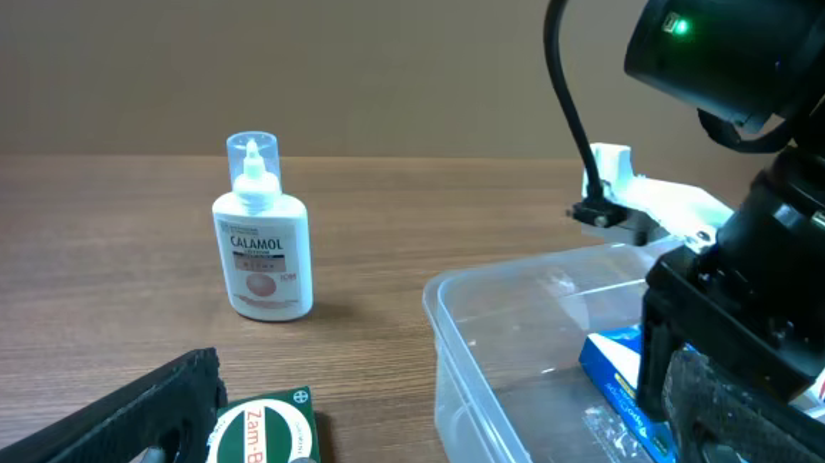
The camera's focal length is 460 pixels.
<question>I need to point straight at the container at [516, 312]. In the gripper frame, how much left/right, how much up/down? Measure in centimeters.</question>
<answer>4.5 right, 11.5 down</answer>
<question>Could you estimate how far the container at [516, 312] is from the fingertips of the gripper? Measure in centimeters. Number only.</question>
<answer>20.4</answer>
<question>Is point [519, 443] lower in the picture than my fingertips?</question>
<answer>yes</answer>
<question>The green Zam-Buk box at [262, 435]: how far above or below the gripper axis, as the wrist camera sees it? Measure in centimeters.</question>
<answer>13.6 down</answer>
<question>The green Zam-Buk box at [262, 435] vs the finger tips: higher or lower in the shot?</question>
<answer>lower</answer>
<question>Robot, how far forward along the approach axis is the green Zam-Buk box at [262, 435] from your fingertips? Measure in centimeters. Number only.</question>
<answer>9.0</answer>
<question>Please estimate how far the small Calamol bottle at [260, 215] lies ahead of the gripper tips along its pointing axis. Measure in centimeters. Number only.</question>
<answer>19.1</answer>
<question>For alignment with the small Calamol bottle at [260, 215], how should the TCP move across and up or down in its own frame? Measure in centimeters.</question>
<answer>11.8 left, 6.1 down</answer>
